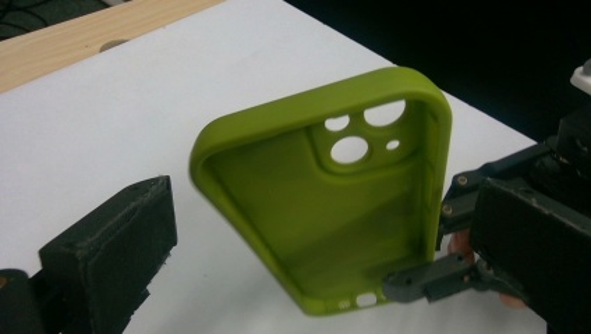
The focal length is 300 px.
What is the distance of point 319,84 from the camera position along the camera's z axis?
0.372m

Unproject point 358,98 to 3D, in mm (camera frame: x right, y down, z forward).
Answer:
(17, -18, 80)

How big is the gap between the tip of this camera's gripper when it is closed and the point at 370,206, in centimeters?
2.3

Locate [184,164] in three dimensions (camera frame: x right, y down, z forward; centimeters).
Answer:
(-9.7, -0.2, 26.4)

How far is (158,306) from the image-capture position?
198 mm

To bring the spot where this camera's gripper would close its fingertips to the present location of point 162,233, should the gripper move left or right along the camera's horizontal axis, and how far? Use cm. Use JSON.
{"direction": "left", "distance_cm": 4.5}

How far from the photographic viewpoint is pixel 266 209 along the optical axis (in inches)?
4.42

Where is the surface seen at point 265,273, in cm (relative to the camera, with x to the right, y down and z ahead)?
(-2.3, 8.0, 22.8)

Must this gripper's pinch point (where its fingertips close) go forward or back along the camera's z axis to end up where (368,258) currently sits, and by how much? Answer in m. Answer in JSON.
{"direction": "forward", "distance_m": 0.038}

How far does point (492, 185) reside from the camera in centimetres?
7.8

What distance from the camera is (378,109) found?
0.367 m

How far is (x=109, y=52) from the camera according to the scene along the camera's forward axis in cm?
31.7

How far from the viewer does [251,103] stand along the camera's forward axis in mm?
325

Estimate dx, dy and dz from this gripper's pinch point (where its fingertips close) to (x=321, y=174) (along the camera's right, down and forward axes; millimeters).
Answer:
(-1, -5, -9)

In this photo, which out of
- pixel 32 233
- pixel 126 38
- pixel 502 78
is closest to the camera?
pixel 32 233

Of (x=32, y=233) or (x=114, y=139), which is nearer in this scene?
(x=32, y=233)

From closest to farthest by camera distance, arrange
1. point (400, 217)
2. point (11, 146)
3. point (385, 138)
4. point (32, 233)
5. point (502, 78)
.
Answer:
point (385, 138) < point (400, 217) < point (32, 233) < point (11, 146) < point (502, 78)

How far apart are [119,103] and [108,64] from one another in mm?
56

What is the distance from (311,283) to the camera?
6.41 inches

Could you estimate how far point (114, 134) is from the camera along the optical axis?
0.866 feet

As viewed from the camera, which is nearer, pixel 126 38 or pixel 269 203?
pixel 269 203

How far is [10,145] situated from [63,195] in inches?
2.52

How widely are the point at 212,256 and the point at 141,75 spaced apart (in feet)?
0.674

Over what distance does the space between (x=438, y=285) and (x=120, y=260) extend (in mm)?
137

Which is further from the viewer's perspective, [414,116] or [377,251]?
[377,251]

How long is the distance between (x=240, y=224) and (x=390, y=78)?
0.069m

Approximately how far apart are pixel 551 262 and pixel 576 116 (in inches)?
4.53
